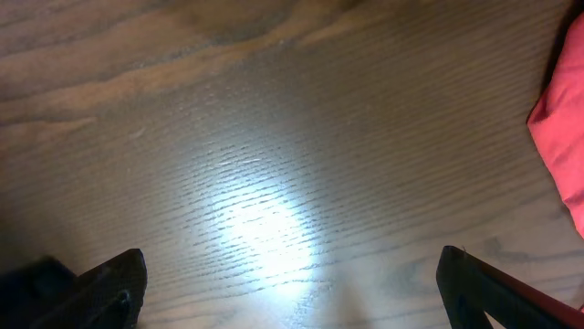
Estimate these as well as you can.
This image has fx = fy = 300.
How far does the hand need to go straight ahead to be even with the fabric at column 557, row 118, in millimetres? Use a full sentence. The along-axis distance from the fingertips to the fabric works out to 118 mm.
Which way, and how far, should the hand shift sideways to be centered on the fabric, in millimetres? Use a full sentence. The left/right displacement of the fabric relative to the tool tip is 176 mm to the right.
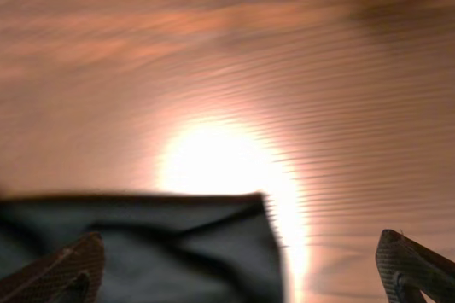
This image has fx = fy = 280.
How far does the hand need to go straight ahead to be even with the black cloth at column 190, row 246, in millimetres? Use a full sentence. The along-axis distance from the fingertips to the black cloth works out to 114 mm.
Which way, and how far, should the hand shift sideways to be centered on the black cloth, in millimetres? Use a full sentence. The left/right displacement of the black cloth relative to the tool tip is 42 mm to the left.
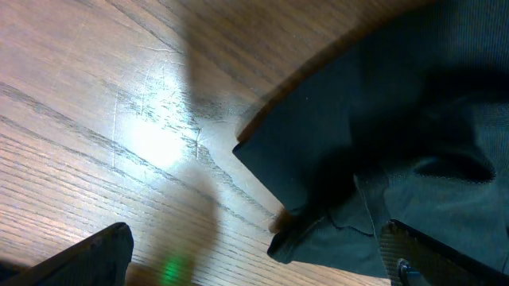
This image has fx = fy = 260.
How far does the hand need to go straight ahead to be even with the fabric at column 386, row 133, in millimetres? Use a full sentence. The along-axis distance from the fingertips to the fabric works out to 85 mm.
Which way, and how far, should the hand shift sideways to be centered on the fabric, in millimetres? Use a full sentence. The left/right displacement of the fabric relative to the tool tip is 86 mm to the right.
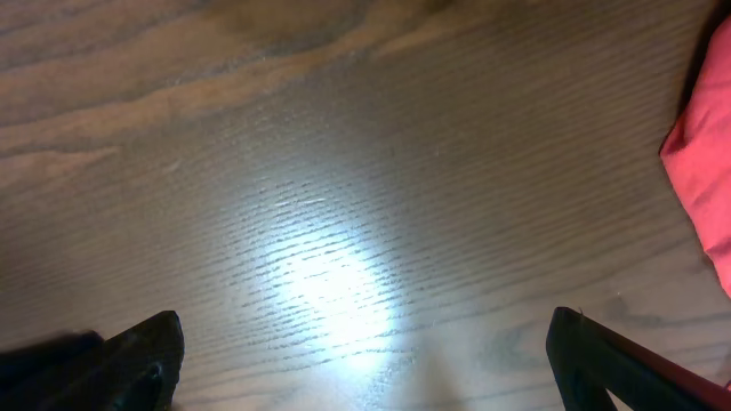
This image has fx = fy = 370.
How far does the hand need to go straight ahead to be even with the fabric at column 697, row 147, in millimetres? Use a full sentence. The along-axis distance from the fingertips to the fabric works out to 118 mm.
Which way, and how far, should the hand shift sideways to be centered on the fabric, in millimetres? Use a full sentence. The left/right displacement of the fabric relative to the tool tip is 176 mm to the right.
